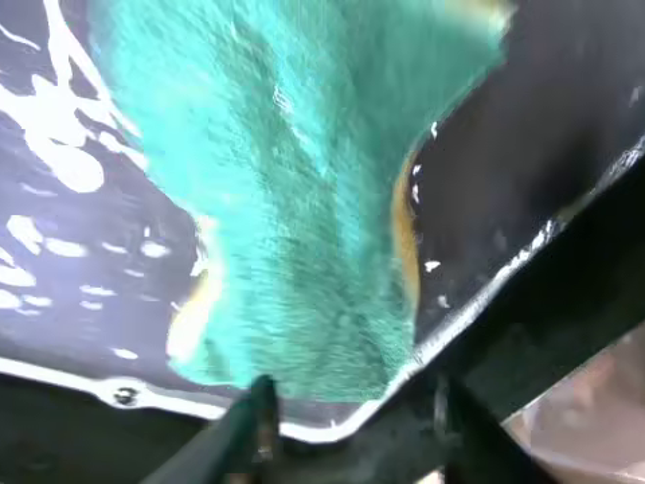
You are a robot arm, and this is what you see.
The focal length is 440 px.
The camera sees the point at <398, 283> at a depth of 4.2 in.
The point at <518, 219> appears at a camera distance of 5.0 in.
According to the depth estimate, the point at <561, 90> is 4.1 in from the camera.
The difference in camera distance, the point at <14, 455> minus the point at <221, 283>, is 1.9 in.
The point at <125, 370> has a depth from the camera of 6.6 in.
